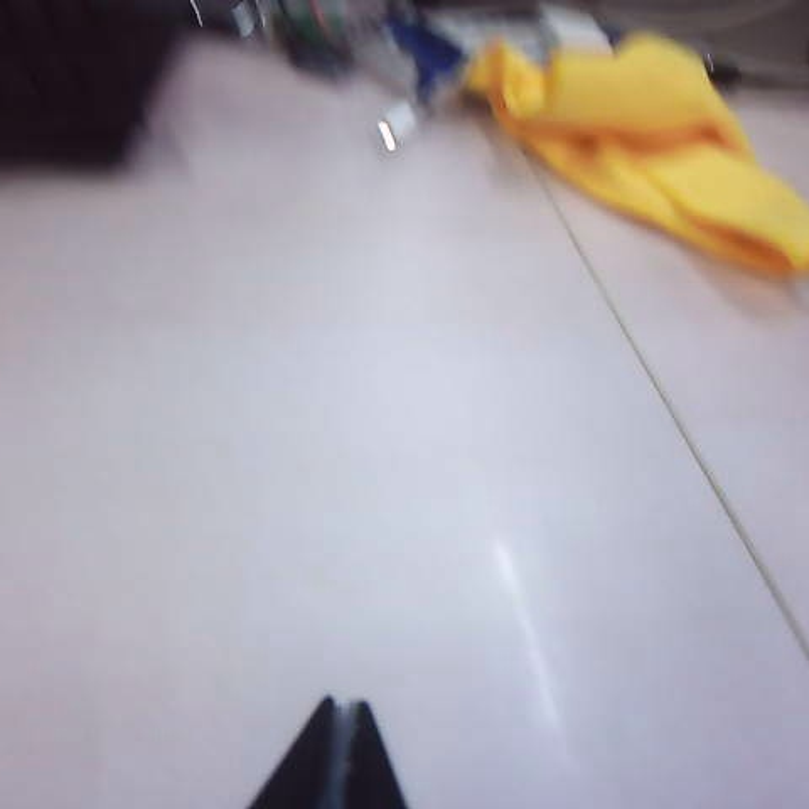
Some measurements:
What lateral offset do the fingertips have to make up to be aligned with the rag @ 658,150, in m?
Right by 0.146 metres
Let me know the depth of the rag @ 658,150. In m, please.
0.453 metres
